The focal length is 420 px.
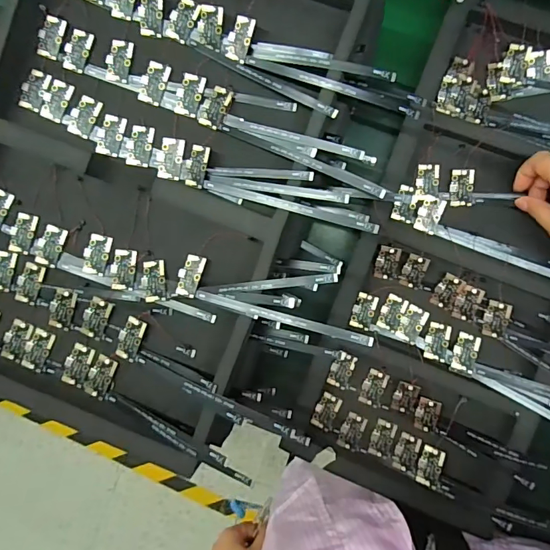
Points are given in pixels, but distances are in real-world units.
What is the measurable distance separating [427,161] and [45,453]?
1.408 meters

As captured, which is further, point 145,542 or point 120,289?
point 145,542

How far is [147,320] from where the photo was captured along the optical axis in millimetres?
393

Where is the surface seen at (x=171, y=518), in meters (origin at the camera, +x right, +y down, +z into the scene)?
(-0.292, 0.695, 1.296)

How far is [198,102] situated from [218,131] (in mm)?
35

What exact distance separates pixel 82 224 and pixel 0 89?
0.147m

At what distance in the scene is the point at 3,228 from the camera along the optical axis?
1.372 ft

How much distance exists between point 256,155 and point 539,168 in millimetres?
244

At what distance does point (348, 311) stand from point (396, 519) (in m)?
0.190

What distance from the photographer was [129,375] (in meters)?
0.404

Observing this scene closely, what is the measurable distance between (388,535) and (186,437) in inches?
7.54

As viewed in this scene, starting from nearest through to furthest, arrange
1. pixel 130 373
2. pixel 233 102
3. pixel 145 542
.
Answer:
pixel 233 102, pixel 130 373, pixel 145 542

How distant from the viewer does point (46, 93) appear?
0.404m

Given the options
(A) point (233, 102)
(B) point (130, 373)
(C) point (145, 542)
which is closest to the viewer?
(A) point (233, 102)

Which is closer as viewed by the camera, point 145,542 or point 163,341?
point 163,341

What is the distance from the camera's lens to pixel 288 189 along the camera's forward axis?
33.6 centimetres

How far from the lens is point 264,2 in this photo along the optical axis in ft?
1.122

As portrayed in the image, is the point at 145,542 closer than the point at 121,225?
No

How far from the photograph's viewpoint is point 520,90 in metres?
0.384

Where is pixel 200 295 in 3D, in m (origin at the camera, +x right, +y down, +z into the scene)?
(-0.062, 0.016, 0.368)

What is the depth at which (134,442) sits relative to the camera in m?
0.380

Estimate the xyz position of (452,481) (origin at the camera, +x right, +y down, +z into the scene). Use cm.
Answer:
(17.6, 20.3, 42.1)

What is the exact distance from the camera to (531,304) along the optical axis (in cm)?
38.8
